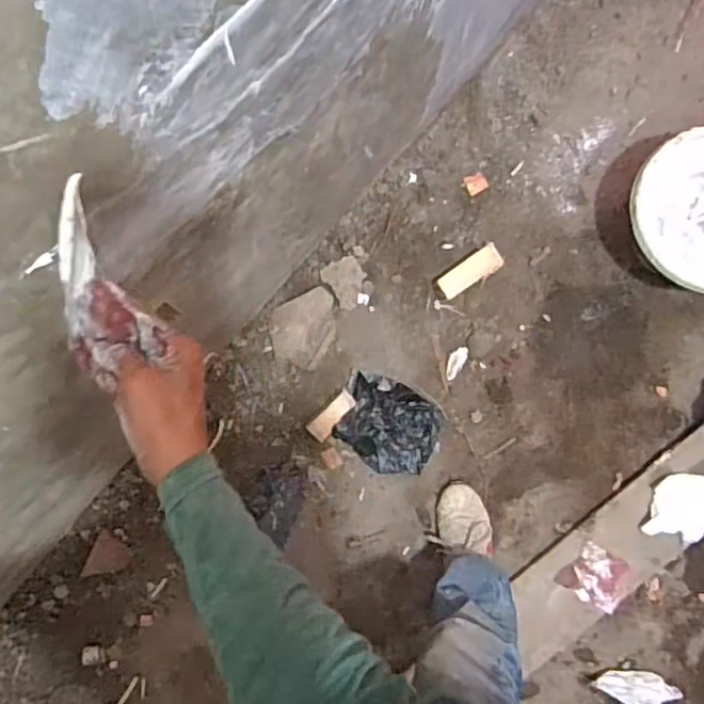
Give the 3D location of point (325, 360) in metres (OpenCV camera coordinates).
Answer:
(-0.054, 0.016, 1.285)

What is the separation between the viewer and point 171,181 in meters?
0.55

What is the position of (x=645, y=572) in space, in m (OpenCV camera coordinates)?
(0.555, 0.418, 1.230)

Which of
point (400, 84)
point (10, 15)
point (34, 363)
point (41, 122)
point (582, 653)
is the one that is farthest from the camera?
point (582, 653)

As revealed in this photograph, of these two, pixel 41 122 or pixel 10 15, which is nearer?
pixel 10 15

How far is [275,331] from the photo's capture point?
1.27m

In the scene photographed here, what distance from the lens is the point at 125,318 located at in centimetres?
44.2

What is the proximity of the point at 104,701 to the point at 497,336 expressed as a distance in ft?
3.55

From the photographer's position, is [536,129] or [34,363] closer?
[34,363]

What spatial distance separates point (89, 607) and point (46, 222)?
103.8 cm

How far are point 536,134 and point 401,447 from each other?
70.5 centimetres

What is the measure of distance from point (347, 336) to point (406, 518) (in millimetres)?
387

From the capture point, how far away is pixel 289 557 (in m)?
1.25

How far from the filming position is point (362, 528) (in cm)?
127.7

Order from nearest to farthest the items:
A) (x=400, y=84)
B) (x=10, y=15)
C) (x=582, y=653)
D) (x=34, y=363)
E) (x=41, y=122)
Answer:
(x=10, y=15), (x=41, y=122), (x=34, y=363), (x=400, y=84), (x=582, y=653)

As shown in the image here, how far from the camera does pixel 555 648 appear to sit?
120.2 centimetres

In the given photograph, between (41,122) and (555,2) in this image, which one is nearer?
(41,122)

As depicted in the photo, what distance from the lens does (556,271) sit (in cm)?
132.0

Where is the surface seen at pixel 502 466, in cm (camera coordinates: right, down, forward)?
(29.8, 22.8, 127.3)

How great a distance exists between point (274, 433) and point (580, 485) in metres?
0.62

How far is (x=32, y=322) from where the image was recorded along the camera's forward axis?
0.52 meters

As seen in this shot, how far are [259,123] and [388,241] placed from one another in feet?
2.33

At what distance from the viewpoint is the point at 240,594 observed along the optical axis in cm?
41.1
